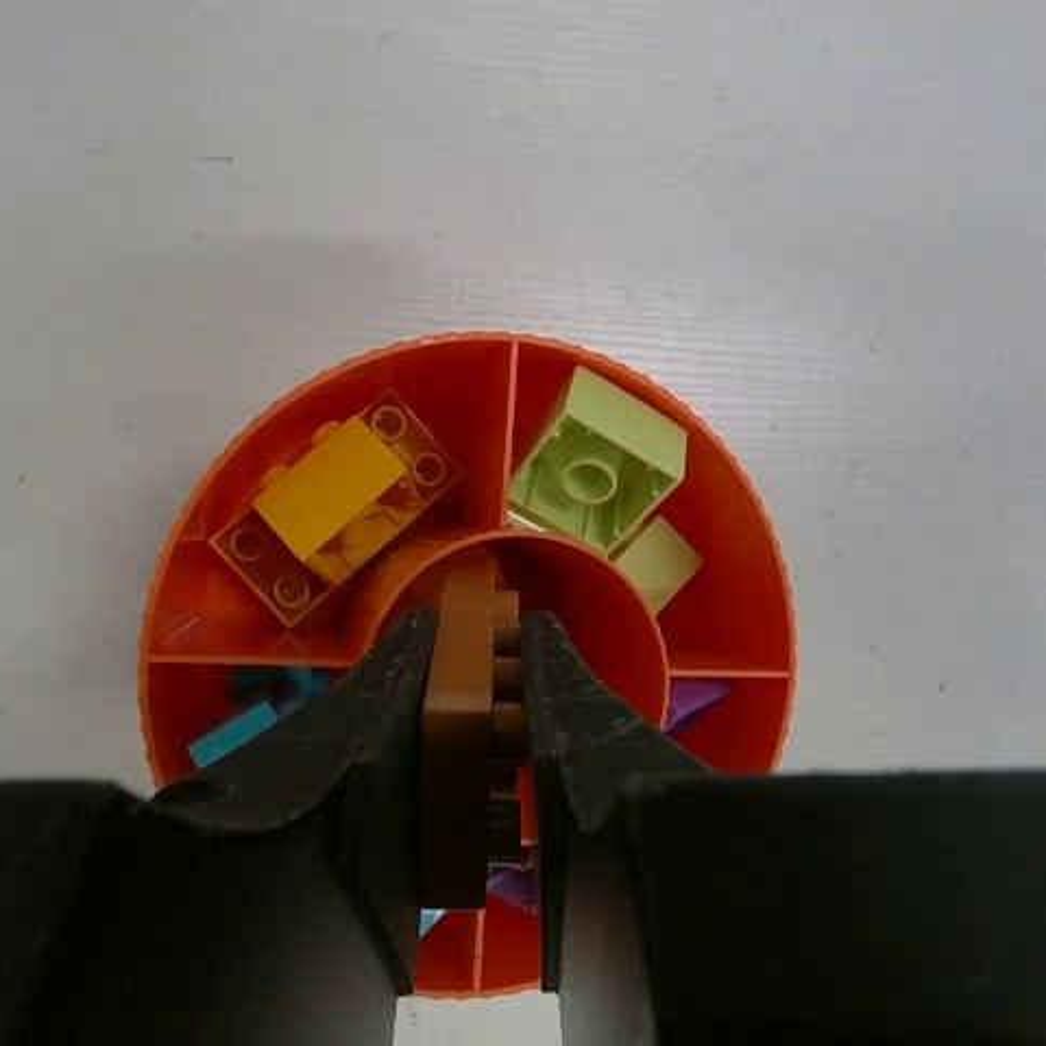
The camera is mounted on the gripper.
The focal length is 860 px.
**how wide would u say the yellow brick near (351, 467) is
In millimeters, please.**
17 mm.

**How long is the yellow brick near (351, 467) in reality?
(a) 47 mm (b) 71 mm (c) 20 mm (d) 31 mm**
d

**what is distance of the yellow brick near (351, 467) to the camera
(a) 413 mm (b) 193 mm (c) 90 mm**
b

